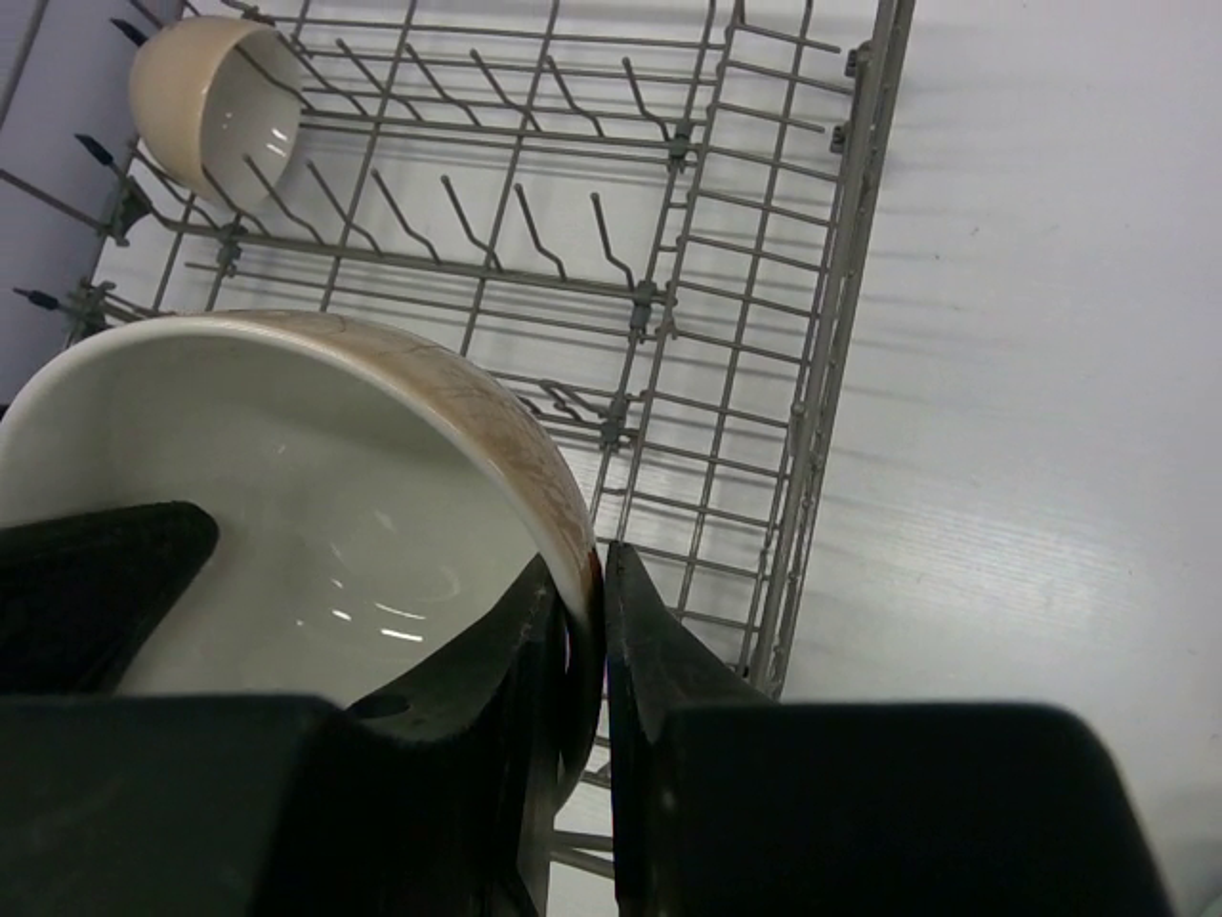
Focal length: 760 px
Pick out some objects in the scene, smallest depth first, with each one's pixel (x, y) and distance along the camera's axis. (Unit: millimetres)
- beige cup: [214, 104]; 458 mm
- metal dish rack: [650, 224]; 484 mm

